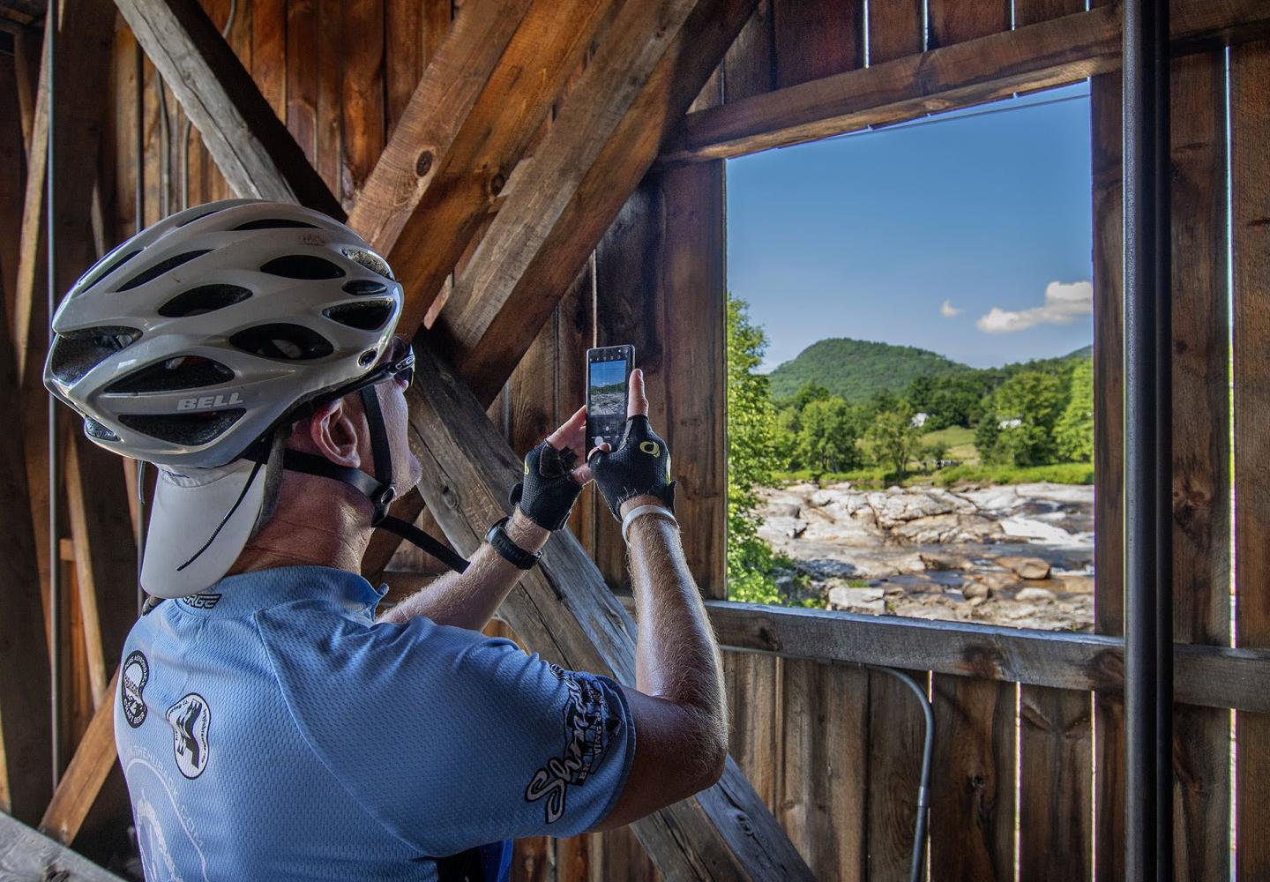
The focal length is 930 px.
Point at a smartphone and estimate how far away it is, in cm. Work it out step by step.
Pixel: (608, 392)
Edges: (589, 452), (614, 346)
Apparent size = √((614 - 589)² + (452 - 346)²) = 109 px
Real size ≈ 13.5 cm
Depth = focal length · real size / apparent size = 930 · 13.5 / 109 = 115.2 cm
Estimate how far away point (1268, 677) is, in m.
1.191
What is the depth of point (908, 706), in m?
1.422
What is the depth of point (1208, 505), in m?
1.238
